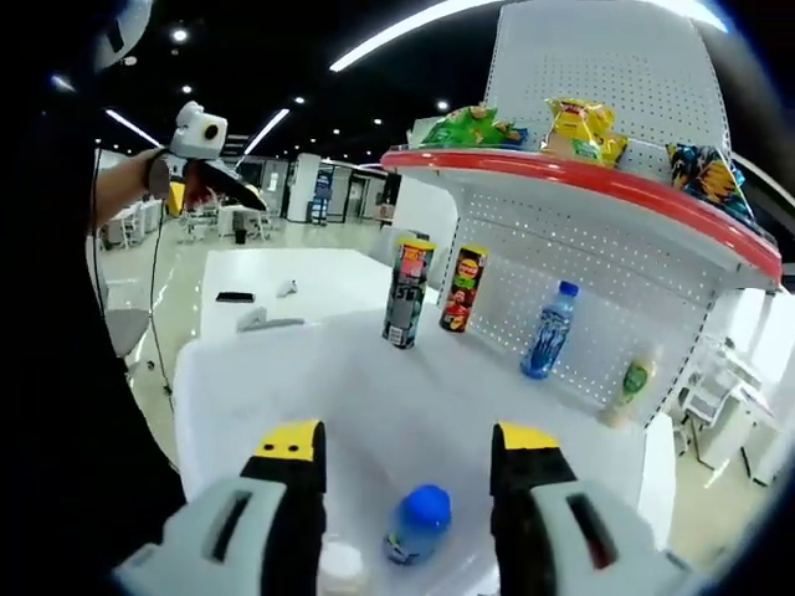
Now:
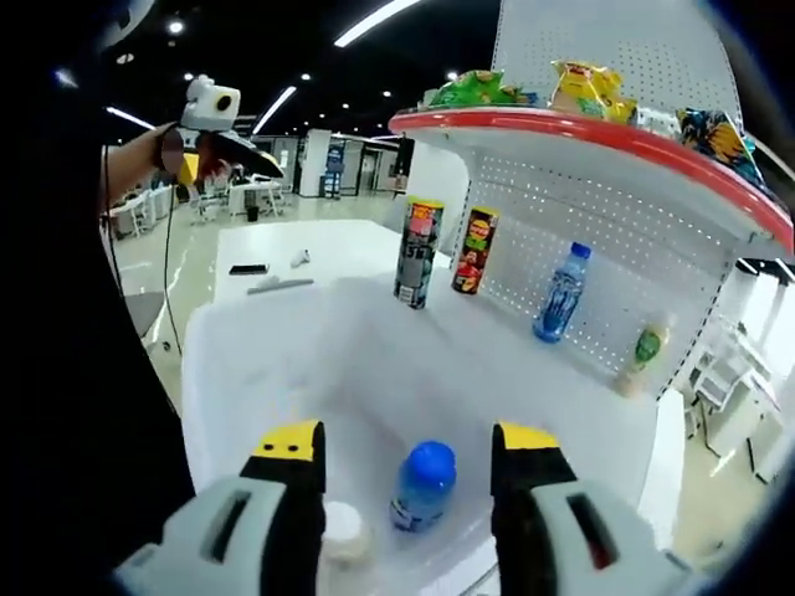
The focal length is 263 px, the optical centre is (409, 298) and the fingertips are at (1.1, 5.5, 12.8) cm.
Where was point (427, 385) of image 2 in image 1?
[417, 422]
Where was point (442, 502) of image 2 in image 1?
[438, 539]
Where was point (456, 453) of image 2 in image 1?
[451, 496]
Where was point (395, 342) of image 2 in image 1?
[384, 382]
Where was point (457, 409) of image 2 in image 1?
[448, 445]
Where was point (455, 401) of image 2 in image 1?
[444, 437]
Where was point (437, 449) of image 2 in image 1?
[432, 492]
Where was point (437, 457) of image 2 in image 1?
[433, 499]
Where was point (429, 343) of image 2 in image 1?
[417, 383]
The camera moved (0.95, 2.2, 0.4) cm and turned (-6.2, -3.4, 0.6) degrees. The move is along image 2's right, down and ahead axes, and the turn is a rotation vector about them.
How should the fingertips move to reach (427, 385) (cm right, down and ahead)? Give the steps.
In image 1: (417, 422)
Lens distortion: small
With the camera's turn undone = (417, 422) rotated by (6.2, 3.4, -0.6) degrees = (433, 389)
Disparity in x = 433 − 427 = 6 px, too small to triangulate
Estimated depth ≈ 34.7 cm
Right of the camera ≈ 2.5 cm
Down from the camera ≈ 12.0 cm
From the fingertips = (right, down, depth) − fingertips = (2.5, 12.0, 34.7) − (1.1, 5.5, 12.8) = (1.4, 6.5, 21.9) cm
Between the fingers? no
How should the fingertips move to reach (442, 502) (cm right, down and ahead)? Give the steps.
In image 1: (438, 539)
Lens distortion: too large to triangulate
Estimated depth ≈ 19.6 cm
Right of the camera ≈ 3.2 cm
Down from the camera ≈ 19.7 cm
From the fingertips = (right, down, depth) − fingertips = (3.2, 19.7, 19.6) − (1.1, 5.5, 12.8) = (2.1, 14.2, 6.8) cm
Between the fingers? no
